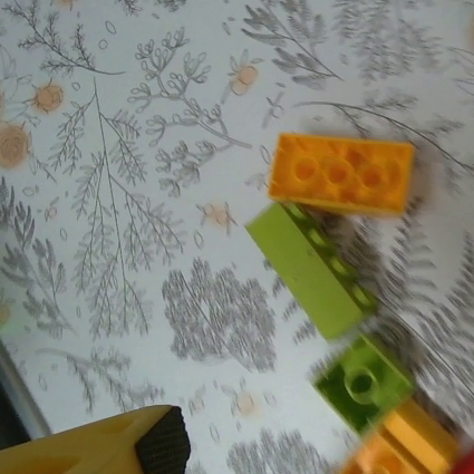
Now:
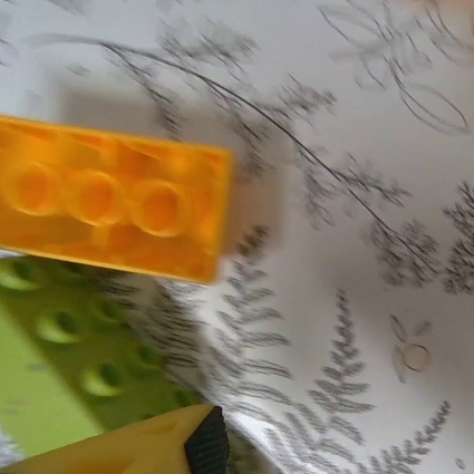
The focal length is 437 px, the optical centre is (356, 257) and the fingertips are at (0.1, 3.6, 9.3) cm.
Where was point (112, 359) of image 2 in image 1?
[341, 261]
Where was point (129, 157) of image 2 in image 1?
[354, 155]
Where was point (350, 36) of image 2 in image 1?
[470, 91]
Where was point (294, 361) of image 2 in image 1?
[439, 278]
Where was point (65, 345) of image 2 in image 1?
[321, 247]
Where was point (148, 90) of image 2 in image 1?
[356, 126]
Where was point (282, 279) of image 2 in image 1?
[432, 227]
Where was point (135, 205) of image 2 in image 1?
[358, 177]
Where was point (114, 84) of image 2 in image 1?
[337, 124]
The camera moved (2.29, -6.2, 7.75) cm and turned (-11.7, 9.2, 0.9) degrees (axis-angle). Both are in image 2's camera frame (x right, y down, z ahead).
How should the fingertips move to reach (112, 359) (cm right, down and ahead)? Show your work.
Match in image 1: (341, 261)
Lens distortion: small
Without the rotation = (341, 261) rotated by (11.7, -9.2, -0.9) degrees = (268, 171)
Parallax in y = 171 - 359 = -188 px
Pixels from centre = 171 - 257 = -86 px
Depth = (focal length * move down - pixels from centre * move ahead) / parallax = (437 * (-6.2) - (-86) * 7.75) / (-188) = (-2709.4 - (-666.5)) / (-188) = -2042.9 / (-188) = 10.9 cm
Right of the camera = (x - centre x) * depth / focal length = (112 - 356) * 10.9 / 437 = -6.1 cm
Down from the camera = (y - centre y) * depth / focal length = (359 - 257) * 10.9 / 437 = 2.5 cm
Offset = (right, down, depth) - fingertips = (-6.1, 2.5, 10.9) - (0.1, 3.6, 9.3) = (-6.2, -1.1, 1.6) cm
Between the fingers? no
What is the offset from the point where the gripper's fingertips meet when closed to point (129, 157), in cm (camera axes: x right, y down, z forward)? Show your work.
Match in image 1: (354, 155)
Lens distortion: small
Without the rotation = (354, 155) rotated by (11.7, -9.2, -0.9) degrees = (278, 53)
Parallax in x = 278 - 129 = 149 px
Pixels from centre = 278 - 356 = -78 px
Depth = (focal length * move right - pixels from centre * move ahead) / parallax = (437 * 2.29 - (-78) * 7.75) / 149 = (1000.73 - (-604.5)) / 149 = 1605.23 / 149 = 10.8 cm
Right of the camera = (x - centre x) * depth / focal length = (129 - 356) * 10.8 / 437 = -5.6 cm
Down from the camera = (y - centre y) * depth / focal length = (157 - 257) * 10.8 / 437 = -2.5 cm
Offset = (right, down, depth) - fingertips = (-5.6, -2.5, 10.8) - (0.1, 3.6, 9.3) = (-5.7, -6.1, 1.5) cm
Between the fingers? no
